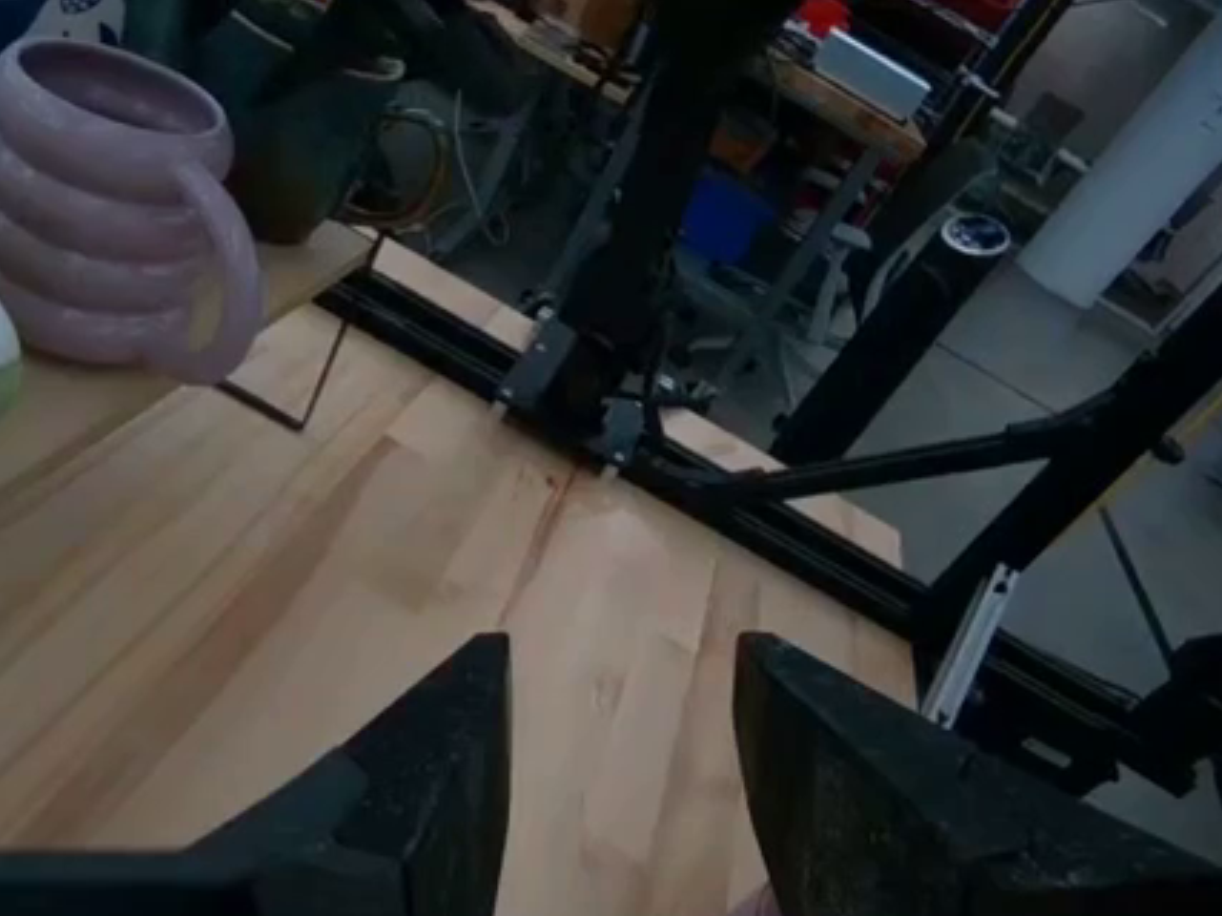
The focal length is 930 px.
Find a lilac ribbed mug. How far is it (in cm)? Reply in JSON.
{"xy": [107, 224], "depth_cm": 33.2}
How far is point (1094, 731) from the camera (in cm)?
80.4
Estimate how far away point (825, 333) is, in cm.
306.5
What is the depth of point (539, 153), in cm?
344.3
